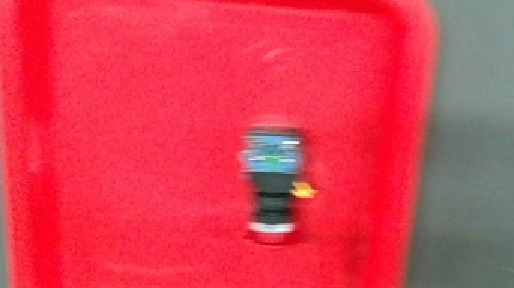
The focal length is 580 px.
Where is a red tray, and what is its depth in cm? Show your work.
Pixel: (140, 62)
Edges: (3, 177), (413, 214)
Apparent size = √((413 − 3)² + (214 − 177)²) = 412 px
True size ≈ 27.1 cm
Distance from the camera = focal length × true size / apparent size = 580 × 27.1 / 412 = 38.2 cm
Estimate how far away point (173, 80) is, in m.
0.382
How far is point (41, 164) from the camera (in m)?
0.393
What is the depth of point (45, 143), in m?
0.391
